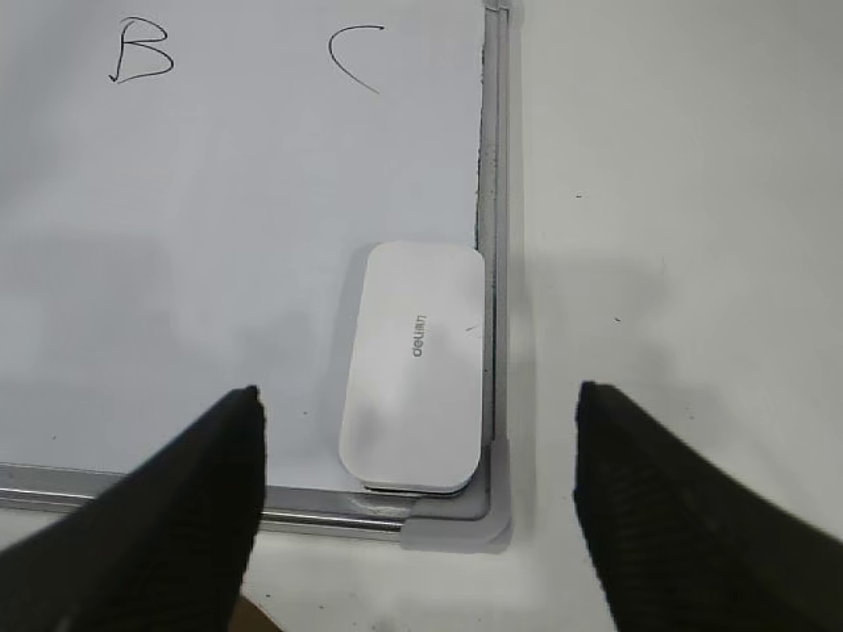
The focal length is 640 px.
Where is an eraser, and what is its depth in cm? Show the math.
Pixel: (416, 368)
Edge pixels: (350, 363), (480, 372)
Span in pixels = sqrt((480 - 350)^2 + (372 - 363)^2) = 130 px
Physical span: about 6.1 cm
Depth = focal length * physical span / span in pixels = 640 * 6.1 / 130 = 30.0 cm
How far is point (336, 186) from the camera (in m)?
0.414
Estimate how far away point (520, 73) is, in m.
0.493
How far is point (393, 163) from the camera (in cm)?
42.3
